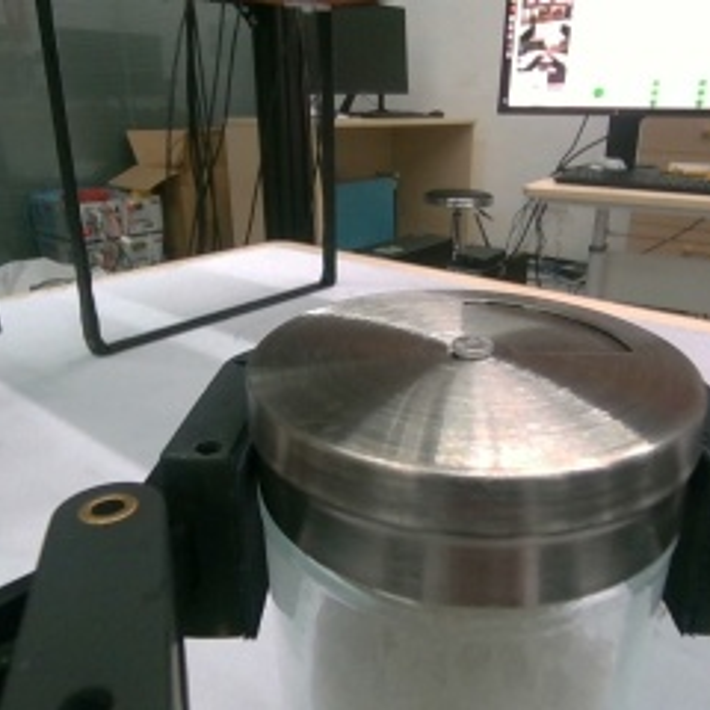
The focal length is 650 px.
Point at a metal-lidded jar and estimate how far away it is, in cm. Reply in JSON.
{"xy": [477, 421], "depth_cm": 7.2}
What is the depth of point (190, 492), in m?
0.075
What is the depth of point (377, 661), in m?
0.073
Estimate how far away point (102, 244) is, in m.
3.605
